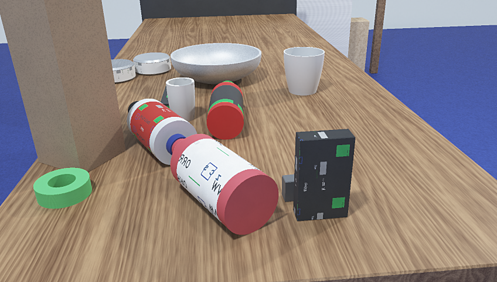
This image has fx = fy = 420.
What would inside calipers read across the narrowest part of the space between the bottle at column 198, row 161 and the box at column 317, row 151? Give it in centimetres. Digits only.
2.0
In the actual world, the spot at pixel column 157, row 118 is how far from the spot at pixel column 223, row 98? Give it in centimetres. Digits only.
12.3
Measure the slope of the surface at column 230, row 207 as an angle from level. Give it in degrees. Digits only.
90
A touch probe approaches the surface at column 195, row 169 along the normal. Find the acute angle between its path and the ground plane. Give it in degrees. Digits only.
36
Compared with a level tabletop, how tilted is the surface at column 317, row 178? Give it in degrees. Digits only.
90
